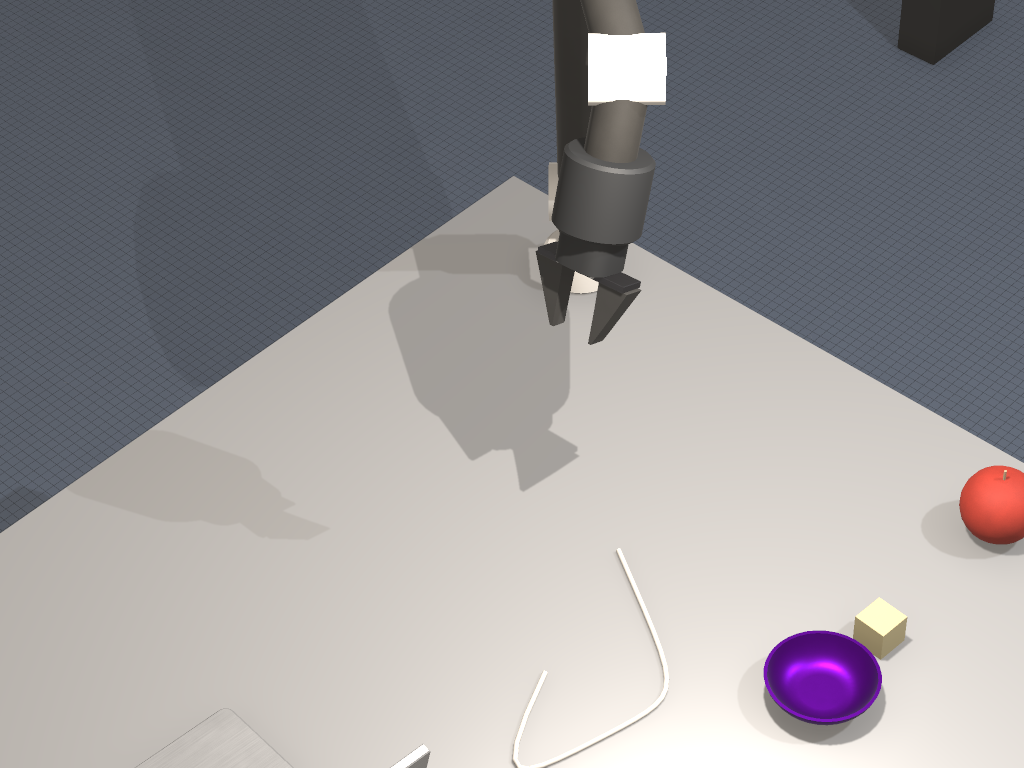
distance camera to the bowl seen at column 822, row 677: 2.01 meters.
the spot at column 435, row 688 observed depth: 2.02 meters.
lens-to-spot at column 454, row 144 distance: 3.72 meters.
